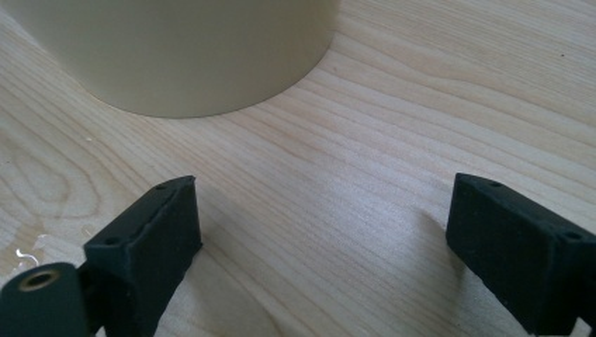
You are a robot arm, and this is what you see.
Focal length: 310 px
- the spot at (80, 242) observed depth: 10 cm.
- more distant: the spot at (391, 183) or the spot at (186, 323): The spot at (391, 183).
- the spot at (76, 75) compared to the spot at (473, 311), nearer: The spot at (473, 311).
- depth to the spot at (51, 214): 10 cm.
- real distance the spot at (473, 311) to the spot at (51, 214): 14 cm.
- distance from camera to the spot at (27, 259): 10 cm.
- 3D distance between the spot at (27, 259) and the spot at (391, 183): 12 cm.
